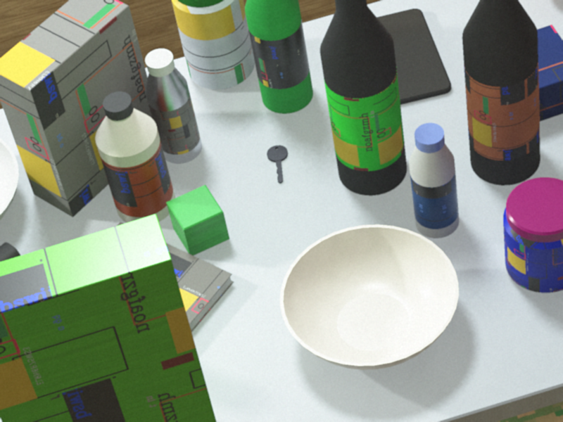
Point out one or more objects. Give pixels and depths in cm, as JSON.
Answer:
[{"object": "phone", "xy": [416, 57], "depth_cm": 196.6}]

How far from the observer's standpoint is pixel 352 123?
1.764 metres

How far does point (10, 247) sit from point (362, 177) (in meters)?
0.388

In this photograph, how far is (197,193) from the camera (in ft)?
5.961

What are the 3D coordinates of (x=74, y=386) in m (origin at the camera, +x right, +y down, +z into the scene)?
(-0.182, 0.154, 1.490)

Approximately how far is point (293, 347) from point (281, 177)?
0.766ft

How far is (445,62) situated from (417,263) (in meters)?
0.322

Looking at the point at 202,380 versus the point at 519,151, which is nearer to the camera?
the point at 202,380

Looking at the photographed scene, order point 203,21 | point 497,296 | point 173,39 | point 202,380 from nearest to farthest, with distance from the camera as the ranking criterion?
1. point 202,380
2. point 497,296
3. point 203,21
4. point 173,39

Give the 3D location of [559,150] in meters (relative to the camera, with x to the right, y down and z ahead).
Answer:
(0.304, -0.066, 1.853)

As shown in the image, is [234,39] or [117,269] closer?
[117,269]

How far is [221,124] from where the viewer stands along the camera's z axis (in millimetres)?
1947

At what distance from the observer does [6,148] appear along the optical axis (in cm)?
190.3

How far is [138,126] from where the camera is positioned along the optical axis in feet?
5.822

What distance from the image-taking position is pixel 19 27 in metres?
2.174

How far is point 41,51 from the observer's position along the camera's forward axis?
1768 mm

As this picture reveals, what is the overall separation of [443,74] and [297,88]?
169 millimetres

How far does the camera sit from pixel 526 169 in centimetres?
181.9
